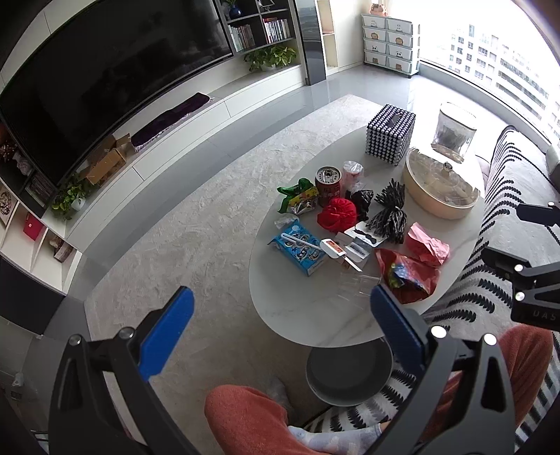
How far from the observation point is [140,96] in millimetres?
1004

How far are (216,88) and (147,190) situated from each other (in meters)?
1.111

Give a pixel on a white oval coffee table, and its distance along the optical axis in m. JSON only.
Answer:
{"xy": [307, 315], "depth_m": 0.404}

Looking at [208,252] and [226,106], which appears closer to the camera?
[208,252]

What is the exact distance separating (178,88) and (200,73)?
378 mm

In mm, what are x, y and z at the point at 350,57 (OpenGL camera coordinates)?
(830, 2054, -1890)

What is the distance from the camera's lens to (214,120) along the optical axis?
60.24 inches

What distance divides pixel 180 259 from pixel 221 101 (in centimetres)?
125.3

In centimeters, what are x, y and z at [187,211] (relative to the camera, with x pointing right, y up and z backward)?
(-55.1, 9.4, -118.0)

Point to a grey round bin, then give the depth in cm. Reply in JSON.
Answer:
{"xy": [347, 373], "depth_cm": 57.9}

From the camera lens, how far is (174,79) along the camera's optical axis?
1092mm

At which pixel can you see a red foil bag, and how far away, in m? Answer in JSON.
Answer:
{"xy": [409, 276], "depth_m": 0.325}

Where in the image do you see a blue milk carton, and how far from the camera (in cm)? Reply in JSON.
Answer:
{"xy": [296, 249], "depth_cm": 44.4}

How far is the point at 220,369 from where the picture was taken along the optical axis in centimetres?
70.4

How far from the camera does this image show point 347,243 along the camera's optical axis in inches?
18.10

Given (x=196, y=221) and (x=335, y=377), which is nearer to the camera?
(x=335, y=377)

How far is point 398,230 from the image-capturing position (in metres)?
0.404

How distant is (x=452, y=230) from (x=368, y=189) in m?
0.257

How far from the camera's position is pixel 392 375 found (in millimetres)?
387

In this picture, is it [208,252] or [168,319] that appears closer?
[168,319]

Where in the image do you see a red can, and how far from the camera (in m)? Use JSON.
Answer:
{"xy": [327, 182], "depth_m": 0.462}

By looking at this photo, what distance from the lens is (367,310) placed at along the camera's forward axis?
0.382m
